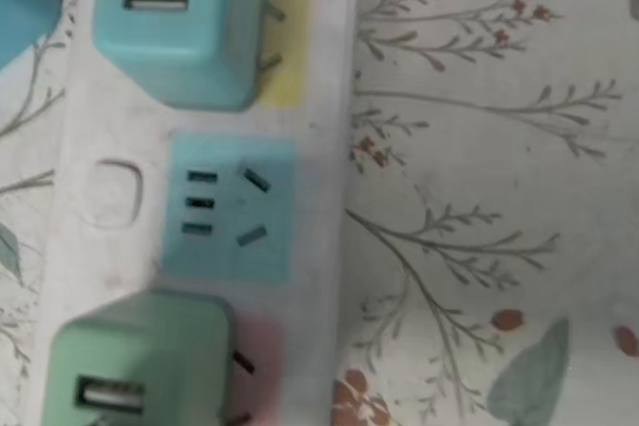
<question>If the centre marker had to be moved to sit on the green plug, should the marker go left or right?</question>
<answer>left</answer>
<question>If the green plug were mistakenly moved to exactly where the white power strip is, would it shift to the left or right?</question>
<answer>right</answer>
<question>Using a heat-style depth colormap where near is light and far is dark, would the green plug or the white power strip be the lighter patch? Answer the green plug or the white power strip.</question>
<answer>the green plug</answer>
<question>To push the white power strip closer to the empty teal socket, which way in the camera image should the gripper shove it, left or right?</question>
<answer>left</answer>
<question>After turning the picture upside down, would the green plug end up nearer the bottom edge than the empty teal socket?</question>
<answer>no</answer>
